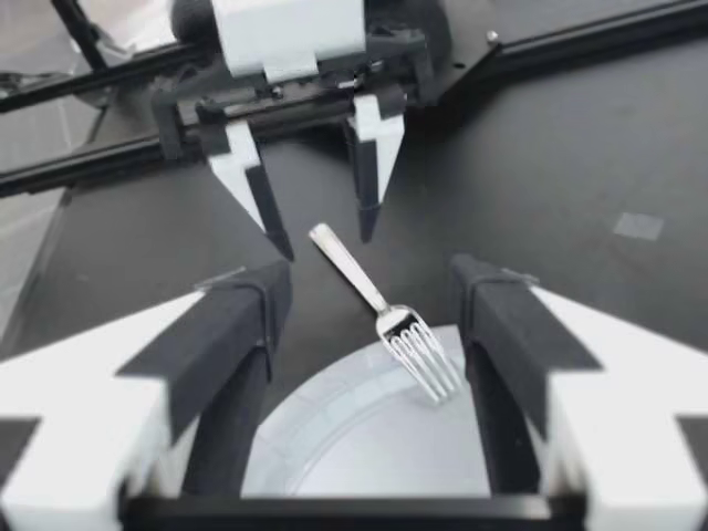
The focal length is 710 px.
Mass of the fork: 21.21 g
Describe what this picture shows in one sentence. A robot gripper's fingers frame a silver fork resting with its tines on a pale round plate on a dark table, while a second gripper hovers near the end of the fork's handle.
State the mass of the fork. 21.21 g
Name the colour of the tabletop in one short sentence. The tabletop is a dark grey, nearly black.
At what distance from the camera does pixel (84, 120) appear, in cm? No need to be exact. Pixel (84, 120) has a depth from the camera of 77 centimeters.
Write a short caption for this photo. Two robot grippers reach around a fork and a plate.
